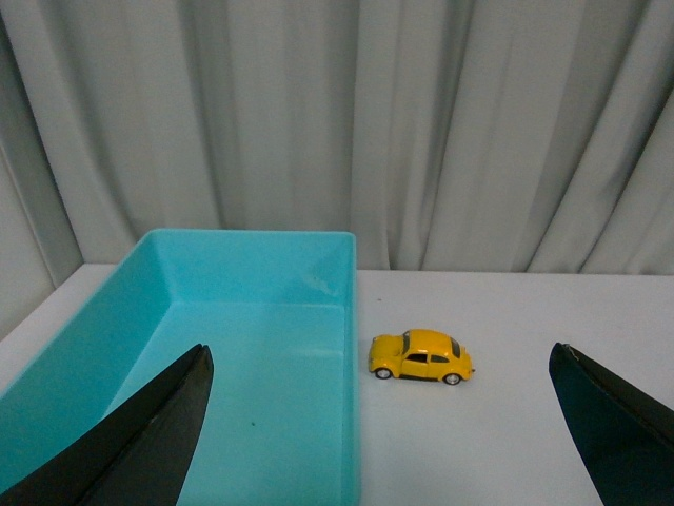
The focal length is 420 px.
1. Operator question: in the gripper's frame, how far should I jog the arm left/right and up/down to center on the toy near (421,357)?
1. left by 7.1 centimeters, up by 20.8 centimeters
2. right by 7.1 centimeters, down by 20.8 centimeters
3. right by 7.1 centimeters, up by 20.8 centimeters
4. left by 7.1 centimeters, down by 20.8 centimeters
2.
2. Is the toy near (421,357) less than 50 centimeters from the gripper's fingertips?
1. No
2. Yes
2.
